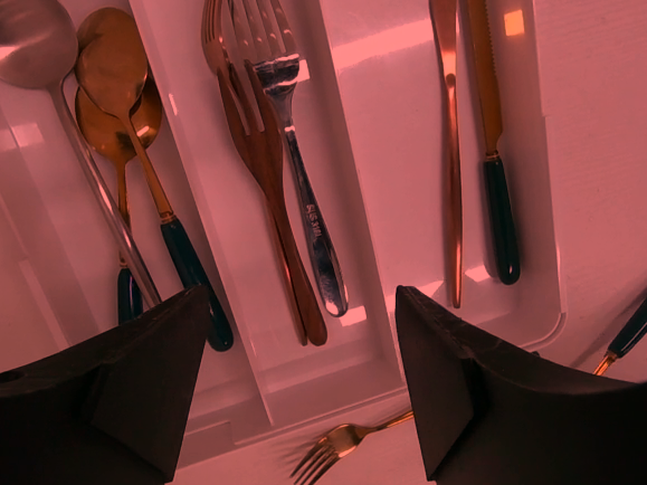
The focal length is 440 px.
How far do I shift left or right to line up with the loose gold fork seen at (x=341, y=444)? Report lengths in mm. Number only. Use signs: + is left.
-23

